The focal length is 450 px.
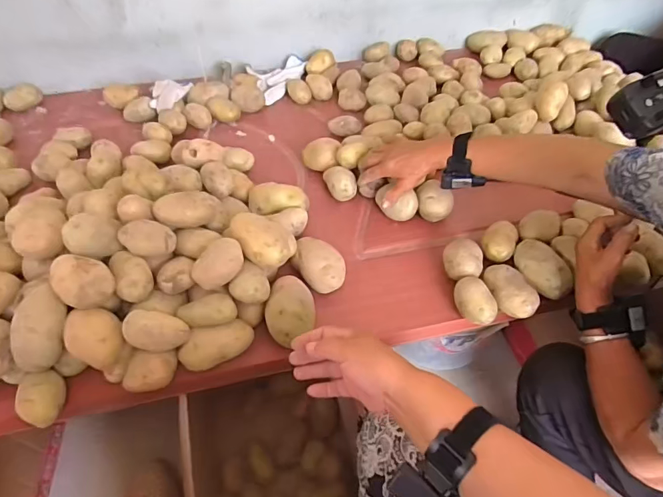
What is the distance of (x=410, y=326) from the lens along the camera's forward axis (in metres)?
0.654

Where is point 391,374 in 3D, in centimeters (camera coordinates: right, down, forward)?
(5.7, 12.0, 42.9)

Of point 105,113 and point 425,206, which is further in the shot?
point 105,113

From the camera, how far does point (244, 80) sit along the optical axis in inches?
39.13

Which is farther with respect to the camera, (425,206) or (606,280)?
(425,206)

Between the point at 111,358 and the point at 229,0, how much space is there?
0.802 metres

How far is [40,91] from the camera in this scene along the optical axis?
98.4 centimetres

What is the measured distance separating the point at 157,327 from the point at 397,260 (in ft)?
1.210

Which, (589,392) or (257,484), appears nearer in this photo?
(589,392)

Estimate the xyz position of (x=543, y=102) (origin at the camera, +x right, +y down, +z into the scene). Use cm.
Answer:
(40.8, -28.1, 87.1)

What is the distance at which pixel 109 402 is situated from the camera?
22.93 inches

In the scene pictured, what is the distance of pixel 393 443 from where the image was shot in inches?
19.36

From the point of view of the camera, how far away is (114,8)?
0.917 meters

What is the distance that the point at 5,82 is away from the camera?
3.268 feet

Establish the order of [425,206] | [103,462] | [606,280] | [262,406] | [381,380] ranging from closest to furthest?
[381,380], [606,280], [425,206], [103,462], [262,406]

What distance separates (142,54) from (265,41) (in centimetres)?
27.4

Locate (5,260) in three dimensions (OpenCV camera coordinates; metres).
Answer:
(-0.479, 0.017, 0.664)

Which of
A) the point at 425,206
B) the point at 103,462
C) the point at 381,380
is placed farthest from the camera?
the point at 103,462

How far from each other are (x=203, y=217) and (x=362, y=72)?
635 millimetres

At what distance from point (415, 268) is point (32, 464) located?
2.375 feet

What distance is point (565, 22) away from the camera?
120.1 cm

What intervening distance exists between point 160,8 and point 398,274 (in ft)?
2.477

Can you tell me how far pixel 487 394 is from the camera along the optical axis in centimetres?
96.5
